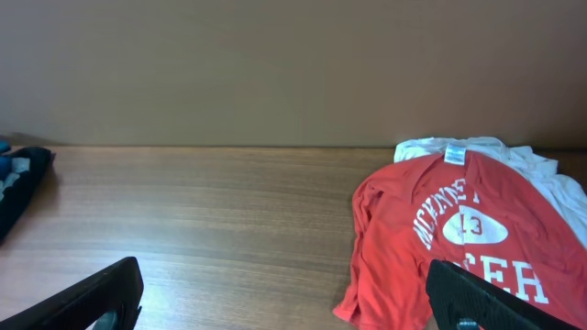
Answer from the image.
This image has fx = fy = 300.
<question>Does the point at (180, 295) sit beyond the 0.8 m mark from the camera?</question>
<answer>no</answer>
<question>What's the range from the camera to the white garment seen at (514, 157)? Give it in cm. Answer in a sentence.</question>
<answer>The z-distance from the camera to the white garment seen at (514, 157) is 50.6 cm.</answer>
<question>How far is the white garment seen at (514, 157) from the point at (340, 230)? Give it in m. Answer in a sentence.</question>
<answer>The Euclidean distance from the white garment seen at (514, 157) to the point at (340, 230) measures 0.324 m.</answer>
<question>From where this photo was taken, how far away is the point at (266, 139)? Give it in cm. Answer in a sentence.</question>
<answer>The point at (266, 139) lies at roughly 59.1 cm from the camera.</answer>
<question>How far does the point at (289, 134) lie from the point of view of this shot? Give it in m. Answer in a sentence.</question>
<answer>From the viewpoint of this photo, the point at (289, 134) is 0.564 m away.</answer>
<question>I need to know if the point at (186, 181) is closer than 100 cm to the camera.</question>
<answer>yes</answer>
